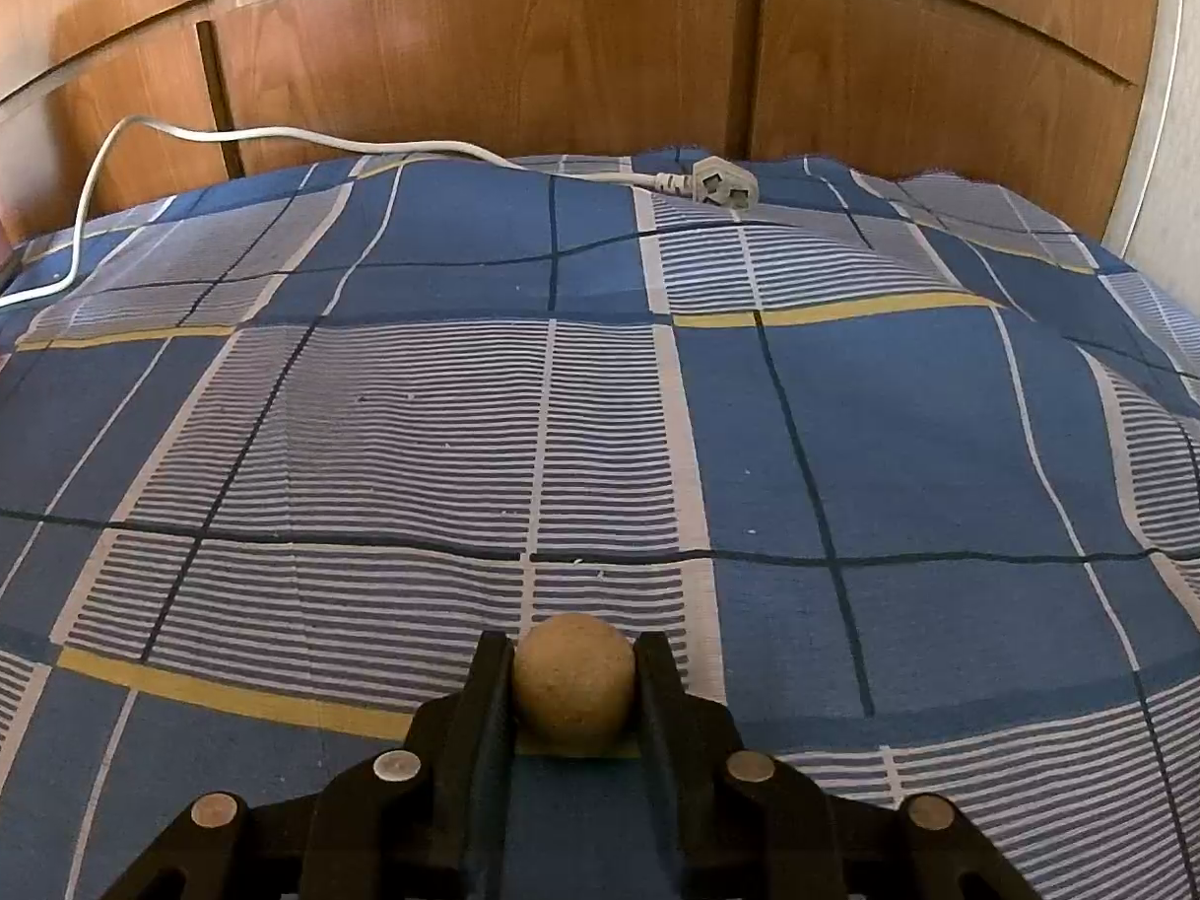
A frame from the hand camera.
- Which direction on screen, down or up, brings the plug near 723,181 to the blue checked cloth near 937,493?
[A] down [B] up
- A
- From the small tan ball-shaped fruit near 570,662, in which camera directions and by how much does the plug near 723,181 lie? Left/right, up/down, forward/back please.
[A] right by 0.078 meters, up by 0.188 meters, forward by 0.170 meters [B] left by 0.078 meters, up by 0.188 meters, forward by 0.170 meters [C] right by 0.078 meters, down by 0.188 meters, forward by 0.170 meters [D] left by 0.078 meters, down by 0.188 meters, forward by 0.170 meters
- A
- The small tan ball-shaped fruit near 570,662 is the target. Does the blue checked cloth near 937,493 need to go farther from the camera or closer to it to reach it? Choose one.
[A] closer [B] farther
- A
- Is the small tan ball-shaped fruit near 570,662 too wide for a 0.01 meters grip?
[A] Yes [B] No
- A
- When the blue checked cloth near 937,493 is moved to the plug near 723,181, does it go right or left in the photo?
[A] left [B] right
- A
